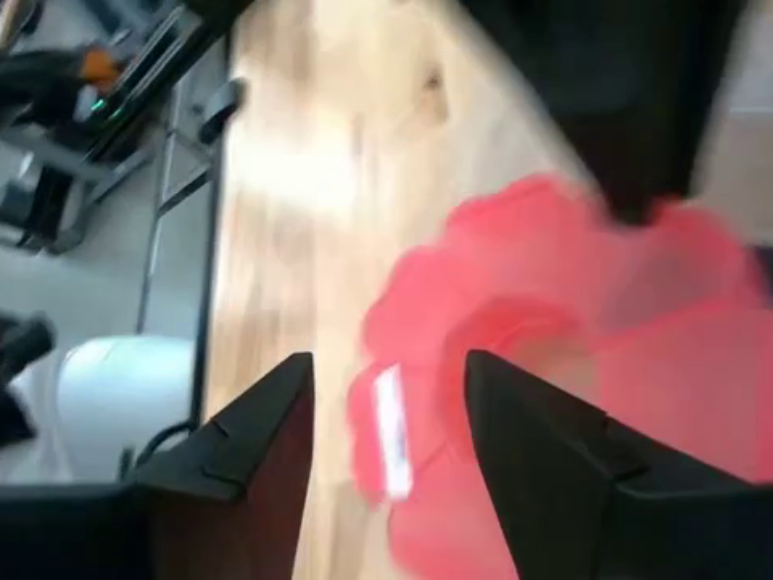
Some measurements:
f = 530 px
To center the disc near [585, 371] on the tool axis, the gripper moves 6.5 cm right and 2.5 cm down.
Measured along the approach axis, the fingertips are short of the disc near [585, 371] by 4.6 cm.
